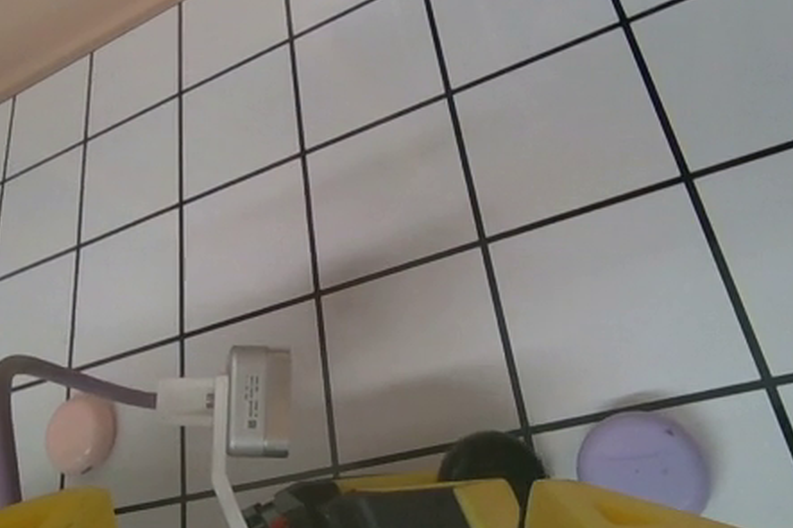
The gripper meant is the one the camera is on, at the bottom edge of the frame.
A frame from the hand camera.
lateral offset of the white tile @ (369,65) from the gripper fingers? I need it in centimetres. 3.9 to the right
How far should I advance the hand so its fingertips are level with the white tile @ (369,65)? I need it in centimetres. 39.8
